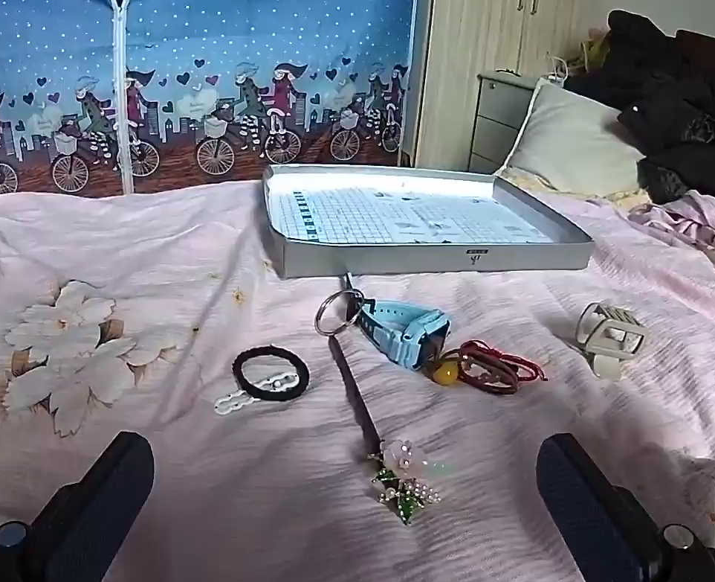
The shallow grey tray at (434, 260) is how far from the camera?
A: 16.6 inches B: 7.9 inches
A
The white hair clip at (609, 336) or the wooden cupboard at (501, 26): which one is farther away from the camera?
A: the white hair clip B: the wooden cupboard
B
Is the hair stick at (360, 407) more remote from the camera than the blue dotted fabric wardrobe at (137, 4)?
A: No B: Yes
A
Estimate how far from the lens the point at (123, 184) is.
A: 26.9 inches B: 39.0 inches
B
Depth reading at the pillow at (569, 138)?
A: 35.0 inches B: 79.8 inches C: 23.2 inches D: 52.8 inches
A
